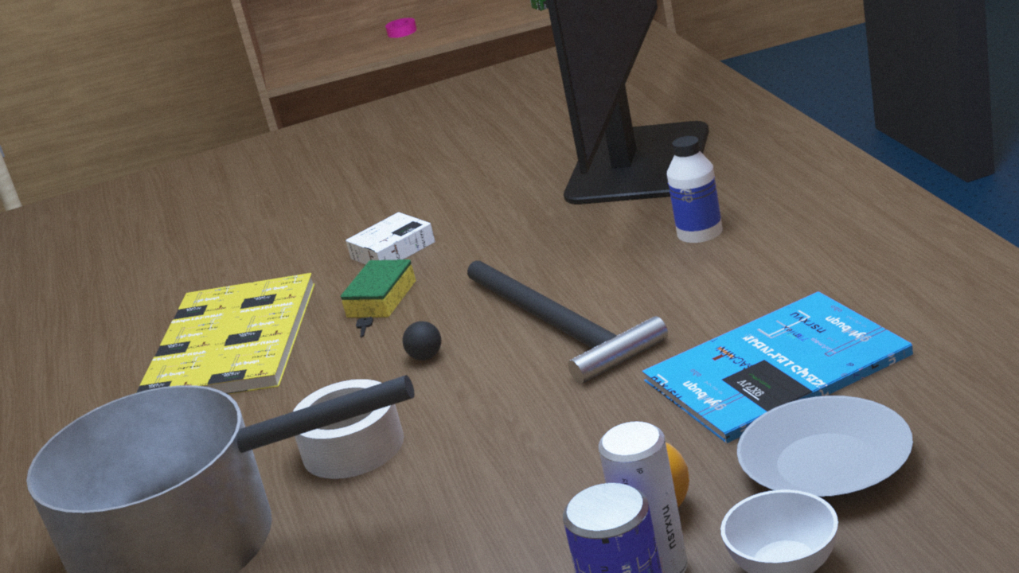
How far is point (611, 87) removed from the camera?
182.8cm

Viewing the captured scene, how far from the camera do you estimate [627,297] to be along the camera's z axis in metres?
1.663

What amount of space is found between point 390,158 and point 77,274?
473mm

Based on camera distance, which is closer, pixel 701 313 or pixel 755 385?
pixel 755 385

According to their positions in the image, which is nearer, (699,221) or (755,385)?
(755,385)

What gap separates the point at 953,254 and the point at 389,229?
0.693 m

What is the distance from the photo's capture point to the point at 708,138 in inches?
79.07

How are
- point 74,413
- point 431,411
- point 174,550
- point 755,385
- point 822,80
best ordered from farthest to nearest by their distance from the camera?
point 822,80, point 74,413, point 431,411, point 755,385, point 174,550

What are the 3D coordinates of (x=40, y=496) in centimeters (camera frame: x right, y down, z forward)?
(-43.1, 19.4, 136.7)

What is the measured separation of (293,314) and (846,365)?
2.186ft

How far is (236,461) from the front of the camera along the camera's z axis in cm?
134.1

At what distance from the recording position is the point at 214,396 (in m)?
1.428

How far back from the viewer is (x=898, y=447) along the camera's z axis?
129.2 cm

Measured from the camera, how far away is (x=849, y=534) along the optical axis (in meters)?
1.229

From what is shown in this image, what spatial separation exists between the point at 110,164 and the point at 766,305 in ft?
8.540

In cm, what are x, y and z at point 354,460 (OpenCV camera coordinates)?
(-15.1, 16.9, 144.8)

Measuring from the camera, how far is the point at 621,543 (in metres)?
1.103
